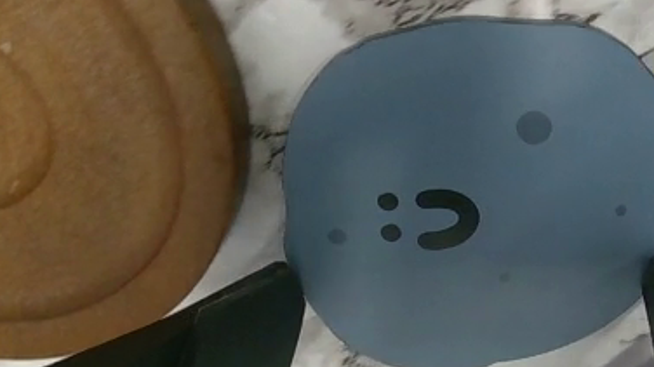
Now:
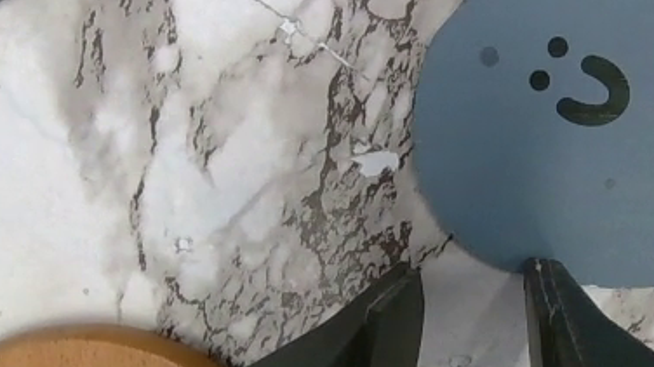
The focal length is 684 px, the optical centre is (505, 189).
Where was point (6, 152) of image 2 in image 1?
out of view
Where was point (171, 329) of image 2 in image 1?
out of view
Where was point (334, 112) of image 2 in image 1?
out of view
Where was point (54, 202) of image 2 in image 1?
out of view
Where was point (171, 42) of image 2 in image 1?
out of view
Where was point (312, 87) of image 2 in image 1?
out of view
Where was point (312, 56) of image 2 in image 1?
out of view
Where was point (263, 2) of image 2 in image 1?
out of view
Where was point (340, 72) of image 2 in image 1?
out of view
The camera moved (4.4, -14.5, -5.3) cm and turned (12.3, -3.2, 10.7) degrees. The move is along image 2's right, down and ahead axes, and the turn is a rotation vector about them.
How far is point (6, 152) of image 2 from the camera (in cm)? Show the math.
Same point in image 1: out of view, so can't triangulate
Depth by eye ≈ 14.0 cm
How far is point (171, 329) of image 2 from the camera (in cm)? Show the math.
Same point in image 1: out of view, so can't triangulate
Depth by eye ≈ 15.3 cm
